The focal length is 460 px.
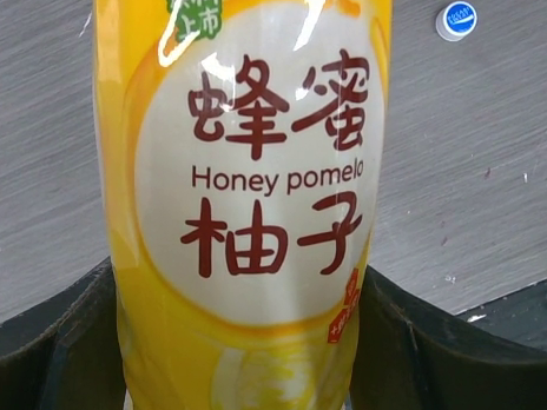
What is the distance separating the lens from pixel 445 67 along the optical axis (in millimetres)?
422

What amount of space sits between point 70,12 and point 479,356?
0.439m

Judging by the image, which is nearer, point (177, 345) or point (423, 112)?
point (177, 345)

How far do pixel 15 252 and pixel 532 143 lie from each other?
483mm

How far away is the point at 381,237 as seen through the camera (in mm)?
429

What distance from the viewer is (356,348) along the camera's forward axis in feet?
0.387

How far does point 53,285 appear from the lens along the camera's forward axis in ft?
1.368

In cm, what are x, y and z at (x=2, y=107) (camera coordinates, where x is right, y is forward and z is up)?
(-24.5, 40.4, 8.8)

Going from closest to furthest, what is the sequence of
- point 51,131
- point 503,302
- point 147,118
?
point 147,118 < point 51,131 < point 503,302

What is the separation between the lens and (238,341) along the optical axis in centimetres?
8.8

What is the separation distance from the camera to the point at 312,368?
0.095m

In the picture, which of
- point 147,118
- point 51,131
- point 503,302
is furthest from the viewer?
point 503,302

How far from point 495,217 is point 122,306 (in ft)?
1.338

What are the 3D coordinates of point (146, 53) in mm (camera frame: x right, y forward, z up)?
(-21, 76, 25)

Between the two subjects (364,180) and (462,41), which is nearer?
(364,180)

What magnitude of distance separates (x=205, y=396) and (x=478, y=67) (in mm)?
417

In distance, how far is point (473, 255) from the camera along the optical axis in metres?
0.434

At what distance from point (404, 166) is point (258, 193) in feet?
1.202

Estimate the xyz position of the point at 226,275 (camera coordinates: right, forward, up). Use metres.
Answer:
(-0.009, 0.085, -0.013)

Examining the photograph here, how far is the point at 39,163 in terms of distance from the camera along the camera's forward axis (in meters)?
0.409

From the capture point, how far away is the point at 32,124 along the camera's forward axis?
40.7 centimetres

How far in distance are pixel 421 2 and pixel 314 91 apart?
39.4cm
